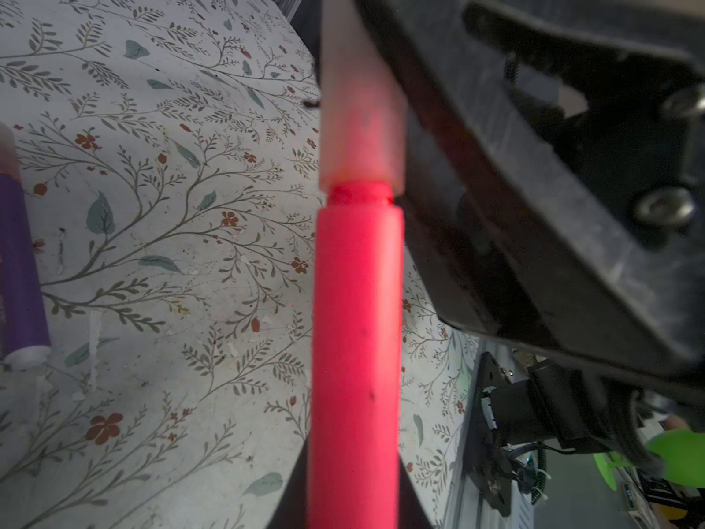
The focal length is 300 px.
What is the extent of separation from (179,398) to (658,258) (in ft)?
0.692

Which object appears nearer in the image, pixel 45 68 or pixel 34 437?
pixel 34 437

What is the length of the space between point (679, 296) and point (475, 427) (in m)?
0.357

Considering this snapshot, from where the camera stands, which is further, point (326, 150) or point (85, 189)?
point (85, 189)

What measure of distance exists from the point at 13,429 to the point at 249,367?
11.2 centimetres

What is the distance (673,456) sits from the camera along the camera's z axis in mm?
499

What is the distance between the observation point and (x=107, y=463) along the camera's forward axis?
0.464ft

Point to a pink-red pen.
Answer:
(355, 321)

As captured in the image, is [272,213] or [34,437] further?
[272,213]

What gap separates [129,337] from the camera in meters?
0.171

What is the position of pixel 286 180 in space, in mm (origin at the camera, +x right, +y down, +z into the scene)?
(-76, -90, 342)

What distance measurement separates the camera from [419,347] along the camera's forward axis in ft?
1.193

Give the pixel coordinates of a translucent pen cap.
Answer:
(360, 128)

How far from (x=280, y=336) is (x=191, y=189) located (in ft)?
0.453

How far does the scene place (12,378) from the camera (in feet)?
0.439

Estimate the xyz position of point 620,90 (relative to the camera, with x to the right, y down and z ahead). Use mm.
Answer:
(57, -35, 65)

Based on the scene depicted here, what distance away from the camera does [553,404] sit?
317 mm

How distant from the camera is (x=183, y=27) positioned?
347mm

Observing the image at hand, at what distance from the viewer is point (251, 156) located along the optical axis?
1.051 ft
